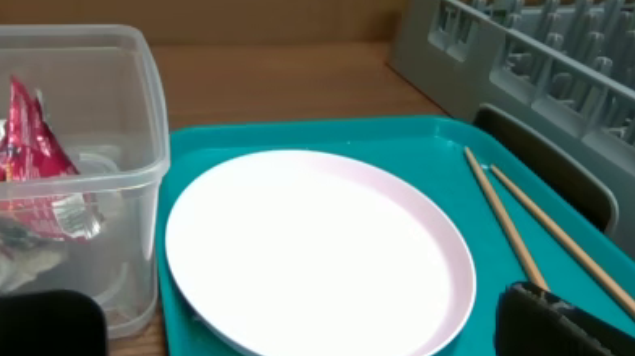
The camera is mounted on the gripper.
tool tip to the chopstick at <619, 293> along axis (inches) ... 7
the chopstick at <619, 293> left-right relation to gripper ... right
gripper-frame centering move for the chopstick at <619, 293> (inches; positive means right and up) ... 9, -7
